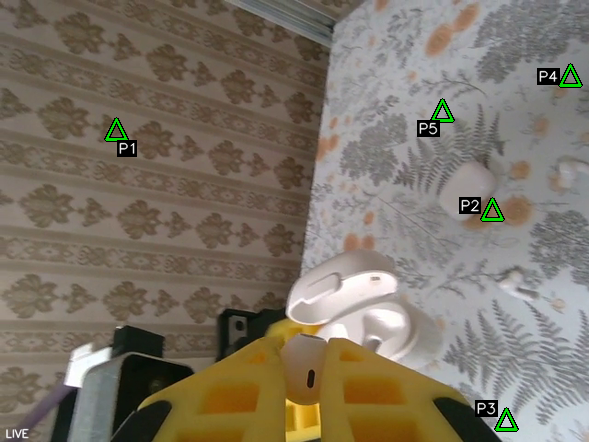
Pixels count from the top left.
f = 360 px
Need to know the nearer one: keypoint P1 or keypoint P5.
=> Keypoint P5
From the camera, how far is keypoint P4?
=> ~31.6 cm
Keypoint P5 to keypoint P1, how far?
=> ~51.2 cm
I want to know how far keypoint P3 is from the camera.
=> ~31.9 cm
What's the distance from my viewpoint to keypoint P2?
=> ~36.2 cm
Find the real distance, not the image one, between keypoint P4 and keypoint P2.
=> ~13.4 cm
